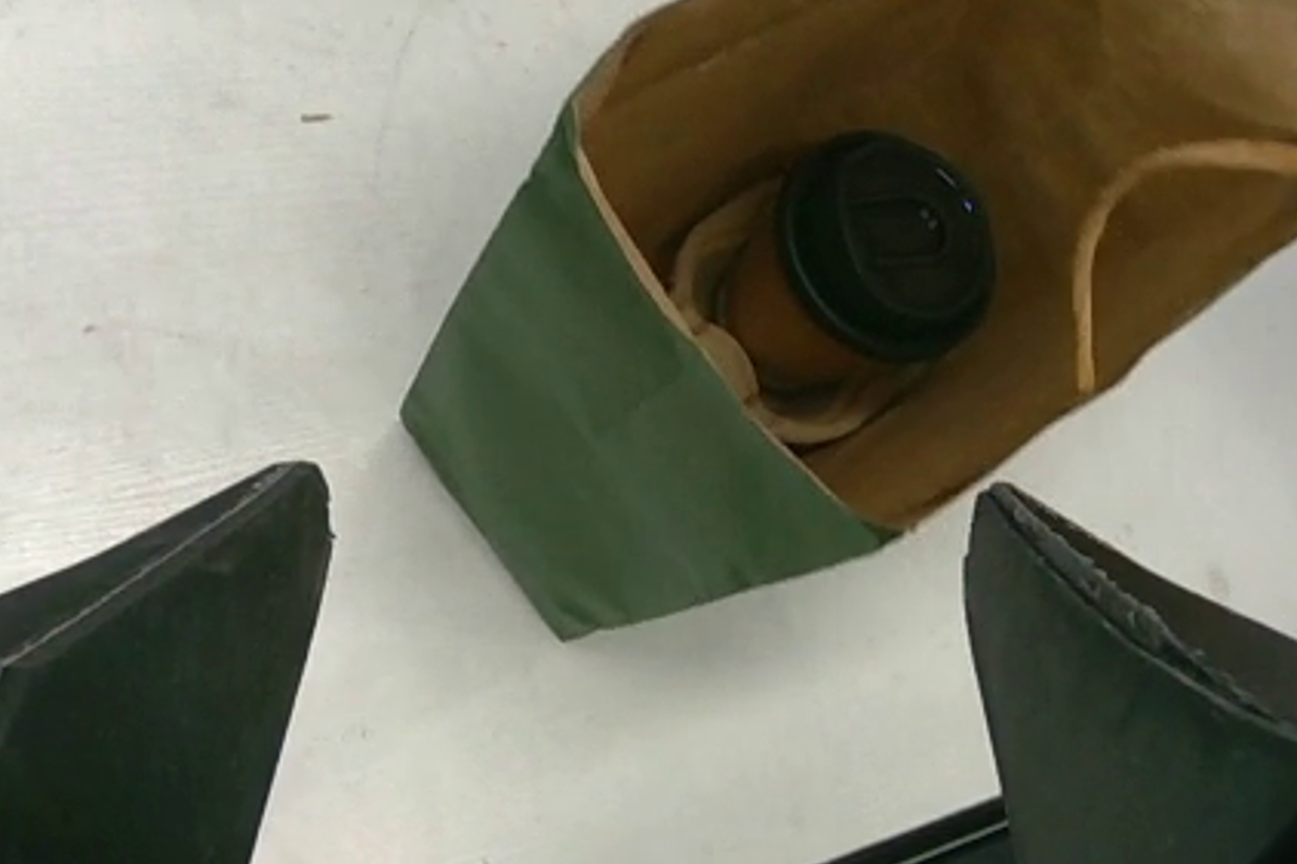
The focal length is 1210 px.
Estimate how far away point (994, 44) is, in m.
0.409
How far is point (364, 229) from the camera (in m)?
0.493
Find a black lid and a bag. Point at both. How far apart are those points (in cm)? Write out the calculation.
Black lid: at (883, 232), depth ≈ 42.0 cm
Bag: at (1095, 16), depth ≈ 37.2 cm
Gap across the image ≈ 8.5 cm
Depth gap = 42.0 - 37.2 = 4.8 cm
Distance = √(gap across the image² + depth gap²) = √(8.5² + 4.8²) = 9.8 cm
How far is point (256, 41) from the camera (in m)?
0.498
